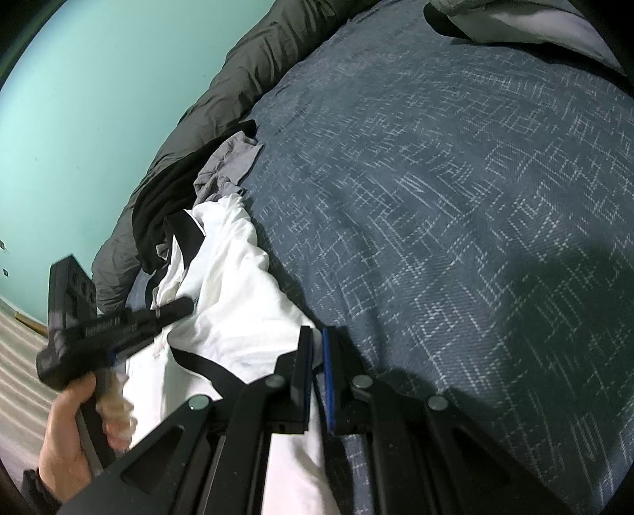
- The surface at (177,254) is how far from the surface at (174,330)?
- ~0.204 m
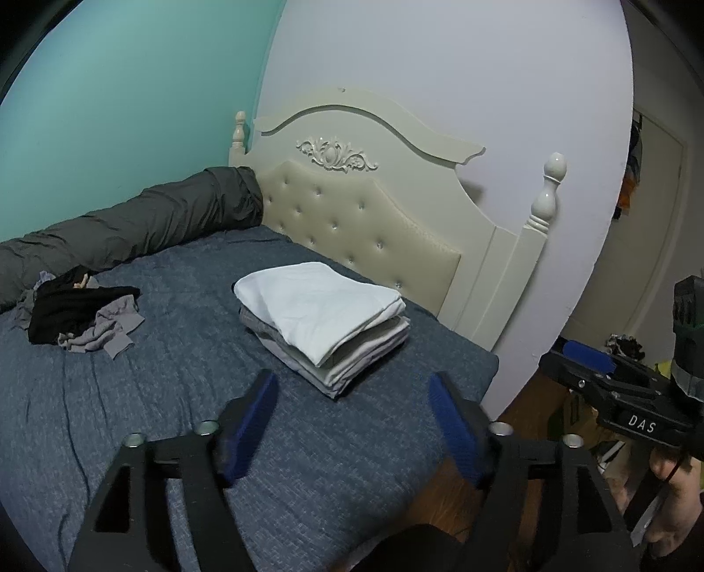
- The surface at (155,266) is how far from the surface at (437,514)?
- ~1.339 m
